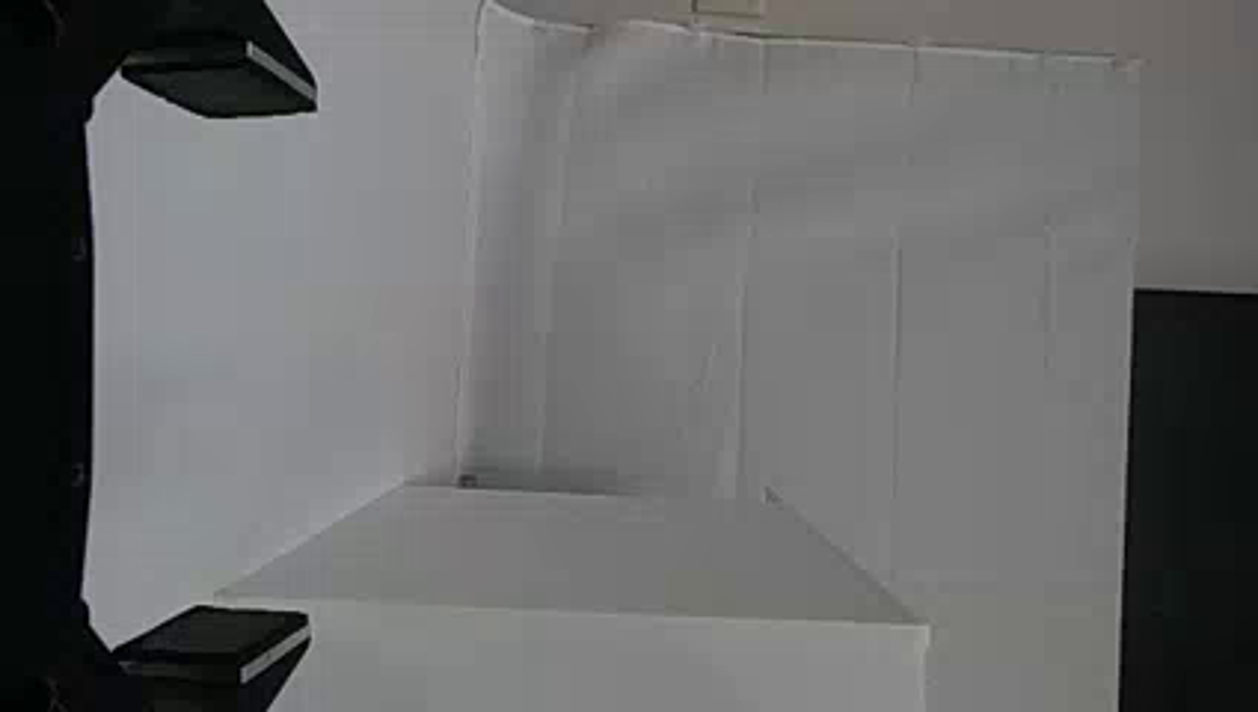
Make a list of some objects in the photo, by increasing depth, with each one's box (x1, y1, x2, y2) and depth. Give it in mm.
- white fabric sheet: [463, 6, 1139, 712]; 957 mm
- black panel: [1122, 291, 1258, 712]; 983 mm

